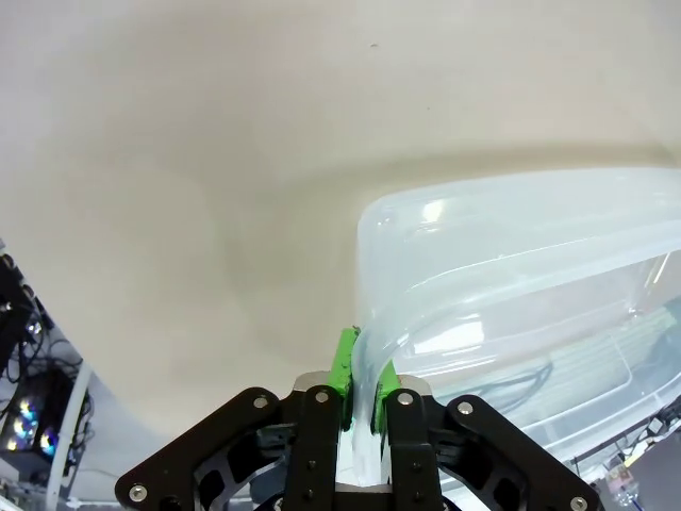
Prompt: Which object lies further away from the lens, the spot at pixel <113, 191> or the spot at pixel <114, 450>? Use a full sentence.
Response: Comparing the spot at pixel <113, 191> with the spot at pixel <114, 450>, the object at greater depth is the spot at pixel <114, 450>.

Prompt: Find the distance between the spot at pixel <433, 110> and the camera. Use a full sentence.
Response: The range from the camera to the spot at pixel <433, 110> is 17.3 centimeters.

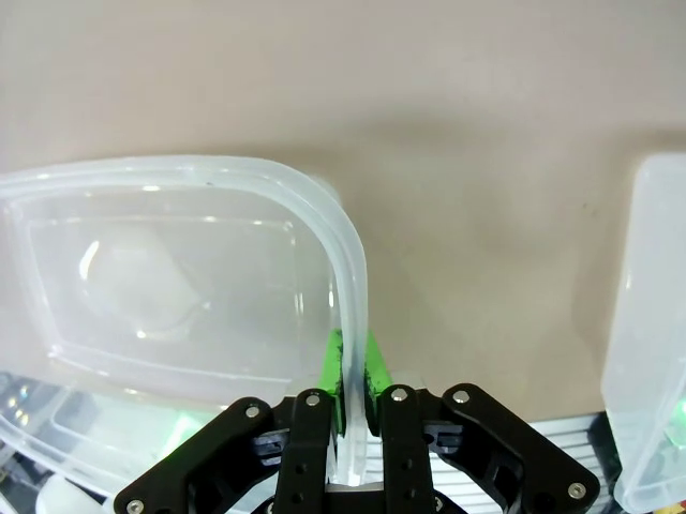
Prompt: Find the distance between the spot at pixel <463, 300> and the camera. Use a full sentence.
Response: The range from the camera to the spot at pixel <463, 300> is 21.4 centimeters.

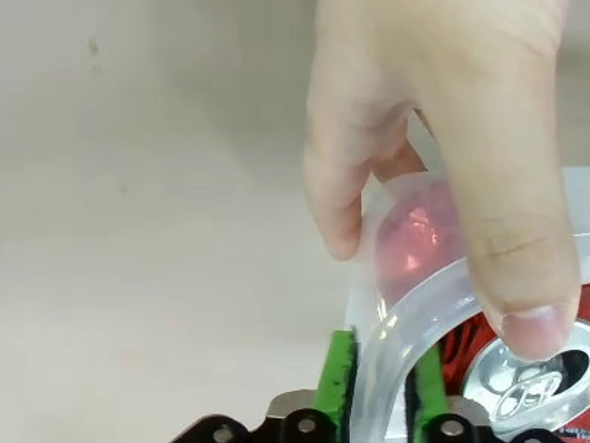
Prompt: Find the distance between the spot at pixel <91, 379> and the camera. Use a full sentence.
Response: The range from the camera to the spot at pixel <91, 379> is 38.6 centimeters.

